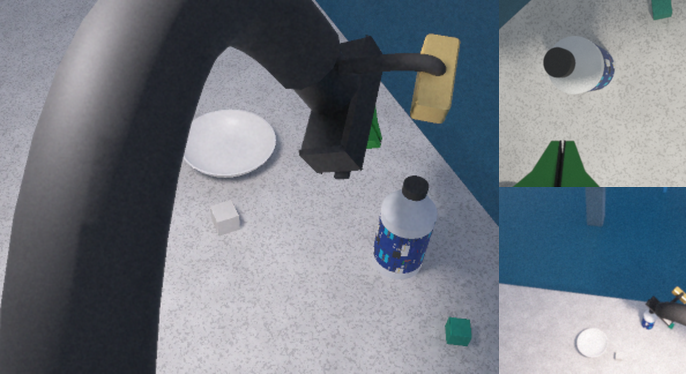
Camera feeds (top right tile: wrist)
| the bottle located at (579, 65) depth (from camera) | 9 inches |
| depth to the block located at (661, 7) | 12 inches |
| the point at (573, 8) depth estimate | 15 inches |
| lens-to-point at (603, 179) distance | 15 inches |
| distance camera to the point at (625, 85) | 14 inches |
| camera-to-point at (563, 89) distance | 11 inches |
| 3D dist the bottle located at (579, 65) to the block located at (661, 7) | 6 inches |
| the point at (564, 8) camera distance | 15 inches |
